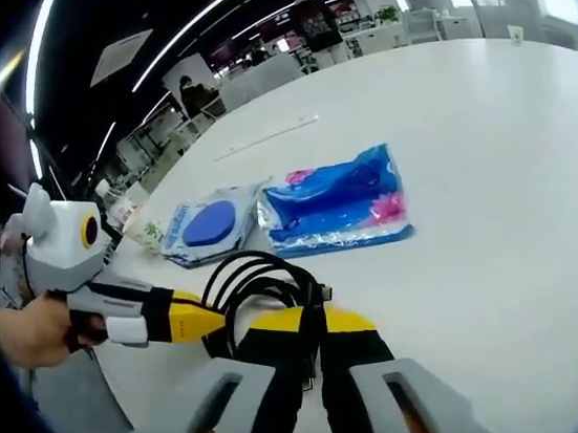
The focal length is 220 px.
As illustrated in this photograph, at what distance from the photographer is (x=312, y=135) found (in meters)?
0.347

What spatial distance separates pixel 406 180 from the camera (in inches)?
7.24

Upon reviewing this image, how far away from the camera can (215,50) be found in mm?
2749

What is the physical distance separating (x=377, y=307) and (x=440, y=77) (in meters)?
0.440

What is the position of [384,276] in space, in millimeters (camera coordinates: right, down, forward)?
(66, 42, 140)

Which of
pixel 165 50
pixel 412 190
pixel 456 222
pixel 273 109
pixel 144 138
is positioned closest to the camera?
pixel 456 222

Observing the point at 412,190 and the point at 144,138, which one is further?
the point at 144,138

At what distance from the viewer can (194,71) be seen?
4.430 meters

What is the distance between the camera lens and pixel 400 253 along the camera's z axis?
0.475ft

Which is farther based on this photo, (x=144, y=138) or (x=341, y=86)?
(x=144, y=138)

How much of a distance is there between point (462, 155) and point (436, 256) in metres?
0.118

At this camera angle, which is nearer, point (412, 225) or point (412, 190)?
point (412, 225)

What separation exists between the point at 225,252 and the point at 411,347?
0.675 feet

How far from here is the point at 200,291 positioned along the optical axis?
230 mm

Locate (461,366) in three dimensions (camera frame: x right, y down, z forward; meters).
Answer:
(0.092, 0.086, 0.073)

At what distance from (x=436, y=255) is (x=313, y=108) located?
0.418 meters

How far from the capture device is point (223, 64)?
2939 mm

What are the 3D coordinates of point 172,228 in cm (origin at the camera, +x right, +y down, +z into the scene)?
(-20.5, 2.1, 34.9)

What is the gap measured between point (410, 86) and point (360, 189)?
1.000ft

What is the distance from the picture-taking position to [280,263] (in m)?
0.170

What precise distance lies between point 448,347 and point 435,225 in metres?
0.091

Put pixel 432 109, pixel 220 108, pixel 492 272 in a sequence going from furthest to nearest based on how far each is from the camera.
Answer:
pixel 220 108, pixel 432 109, pixel 492 272

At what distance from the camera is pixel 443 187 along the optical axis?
0.157 meters
